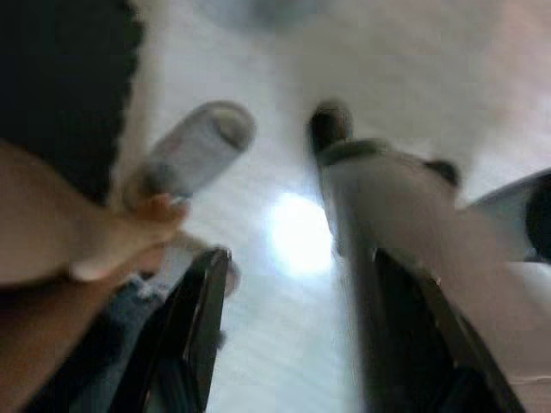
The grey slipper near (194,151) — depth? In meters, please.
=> 0.604 meters
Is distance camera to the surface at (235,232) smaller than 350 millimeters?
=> No
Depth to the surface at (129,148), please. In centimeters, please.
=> 61.5 centimeters
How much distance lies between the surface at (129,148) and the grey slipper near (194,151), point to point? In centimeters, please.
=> 11.7 centimeters
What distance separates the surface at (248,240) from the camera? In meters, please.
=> 0.646 meters
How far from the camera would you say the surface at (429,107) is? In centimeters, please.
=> 55.1 centimeters
